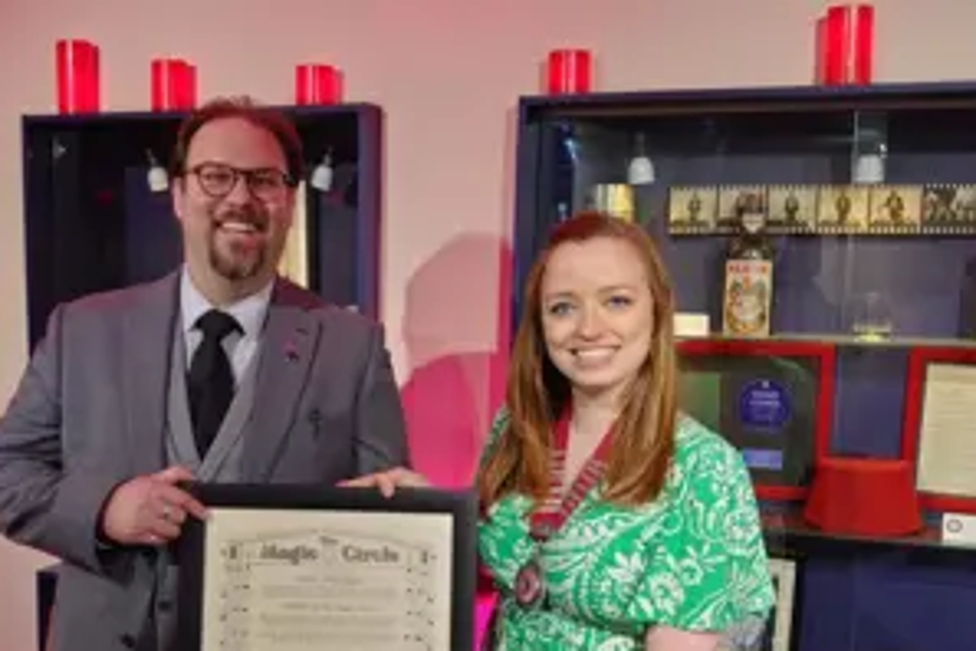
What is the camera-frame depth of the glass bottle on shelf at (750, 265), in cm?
228.3
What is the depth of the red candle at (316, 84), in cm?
246.3
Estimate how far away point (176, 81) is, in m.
2.559
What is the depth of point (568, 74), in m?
2.268
